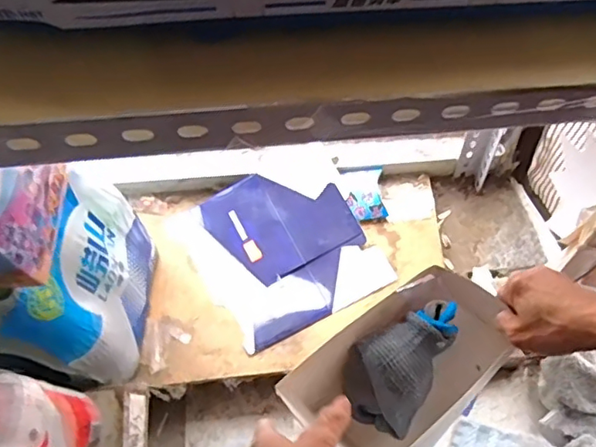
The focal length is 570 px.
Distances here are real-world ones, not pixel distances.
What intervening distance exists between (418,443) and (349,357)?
0.096m

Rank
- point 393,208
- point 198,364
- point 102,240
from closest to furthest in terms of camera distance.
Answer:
point 102,240 → point 198,364 → point 393,208

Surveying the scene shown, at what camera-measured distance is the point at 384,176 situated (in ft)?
2.748

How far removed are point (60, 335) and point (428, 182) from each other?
51.3 centimetres

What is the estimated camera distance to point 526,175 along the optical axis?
820mm

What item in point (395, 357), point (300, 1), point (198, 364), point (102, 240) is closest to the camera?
point (300, 1)

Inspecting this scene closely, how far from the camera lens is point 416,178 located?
839 millimetres

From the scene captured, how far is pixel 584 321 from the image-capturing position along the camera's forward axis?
371 millimetres

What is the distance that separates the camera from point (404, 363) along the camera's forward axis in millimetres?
435

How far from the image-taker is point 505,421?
0.729 metres

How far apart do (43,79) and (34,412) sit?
33.3cm

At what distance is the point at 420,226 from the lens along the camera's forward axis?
805mm

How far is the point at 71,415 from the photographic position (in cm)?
58.4

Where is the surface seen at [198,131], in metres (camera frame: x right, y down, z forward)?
(-0.045, -0.043, 0.282)

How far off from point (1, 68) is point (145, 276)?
1.530ft

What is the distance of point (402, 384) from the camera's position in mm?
433

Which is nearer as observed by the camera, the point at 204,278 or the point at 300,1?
the point at 300,1

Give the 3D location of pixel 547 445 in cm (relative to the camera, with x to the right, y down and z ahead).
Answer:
(31.6, 28.1, 67.7)

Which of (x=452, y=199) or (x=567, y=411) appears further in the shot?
(x=452, y=199)

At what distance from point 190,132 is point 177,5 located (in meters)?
0.063

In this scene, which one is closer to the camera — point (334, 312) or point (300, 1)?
point (300, 1)

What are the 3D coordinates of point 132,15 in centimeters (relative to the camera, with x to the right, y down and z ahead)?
(-7.7, -10.1, 29.4)

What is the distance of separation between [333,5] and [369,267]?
0.524 metres
